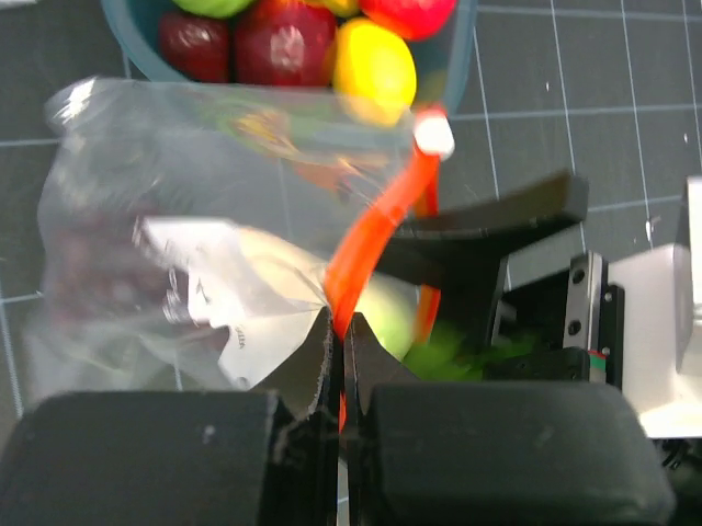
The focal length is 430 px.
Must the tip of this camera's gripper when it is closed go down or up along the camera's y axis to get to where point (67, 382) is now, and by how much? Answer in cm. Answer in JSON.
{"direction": "down", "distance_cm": 6.5}

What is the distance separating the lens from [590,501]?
2.9cm

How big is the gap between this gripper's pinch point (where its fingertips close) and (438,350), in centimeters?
6.6

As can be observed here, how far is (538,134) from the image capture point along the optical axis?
17.58 inches

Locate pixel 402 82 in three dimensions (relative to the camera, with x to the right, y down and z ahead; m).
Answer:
(0.038, -0.140, 0.329)

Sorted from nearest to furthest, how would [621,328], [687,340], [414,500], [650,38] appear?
[414,500]
[687,340]
[621,328]
[650,38]

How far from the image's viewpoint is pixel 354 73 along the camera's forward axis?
0.322m

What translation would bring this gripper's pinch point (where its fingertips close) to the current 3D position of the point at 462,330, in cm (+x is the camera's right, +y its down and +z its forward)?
(5.2, 1.1, 4.1)

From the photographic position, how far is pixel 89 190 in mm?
287

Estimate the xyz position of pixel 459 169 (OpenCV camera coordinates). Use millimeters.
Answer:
(103, -93, 415)

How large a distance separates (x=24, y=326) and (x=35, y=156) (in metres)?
0.120

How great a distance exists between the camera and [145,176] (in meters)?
0.280

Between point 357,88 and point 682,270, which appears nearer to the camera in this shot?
point 682,270

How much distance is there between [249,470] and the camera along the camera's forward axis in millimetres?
30

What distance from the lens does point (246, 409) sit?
0.108 ft

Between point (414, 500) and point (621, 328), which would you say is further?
point (621, 328)

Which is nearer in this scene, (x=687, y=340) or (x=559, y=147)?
(x=687, y=340)

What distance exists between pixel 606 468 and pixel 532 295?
0.539 ft

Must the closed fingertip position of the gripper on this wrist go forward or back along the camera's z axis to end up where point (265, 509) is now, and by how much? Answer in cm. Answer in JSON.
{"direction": "back", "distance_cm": 11.6}

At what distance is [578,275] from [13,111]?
0.366 metres

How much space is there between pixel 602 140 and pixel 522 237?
15.75 inches

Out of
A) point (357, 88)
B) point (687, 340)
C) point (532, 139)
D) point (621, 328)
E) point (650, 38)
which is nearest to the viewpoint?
point (687, 340)

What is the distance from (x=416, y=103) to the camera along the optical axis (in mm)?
340

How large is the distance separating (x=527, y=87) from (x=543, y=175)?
9.3 cm

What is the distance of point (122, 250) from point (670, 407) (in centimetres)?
29.5

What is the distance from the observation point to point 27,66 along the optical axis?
301 millimetres

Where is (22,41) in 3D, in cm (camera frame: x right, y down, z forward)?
(-23.1, -15.8, 30.0)
